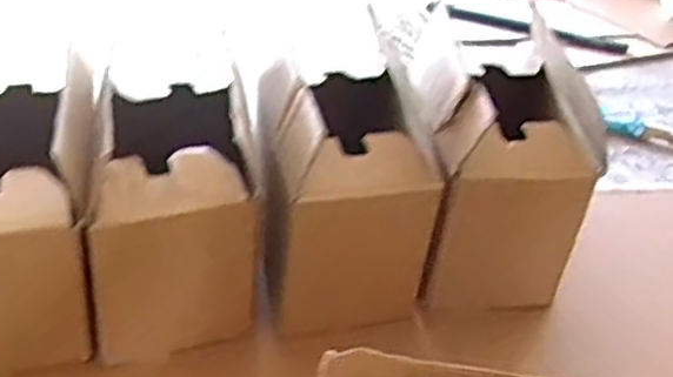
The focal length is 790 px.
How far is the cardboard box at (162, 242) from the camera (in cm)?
69.2
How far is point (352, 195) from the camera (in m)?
0.664
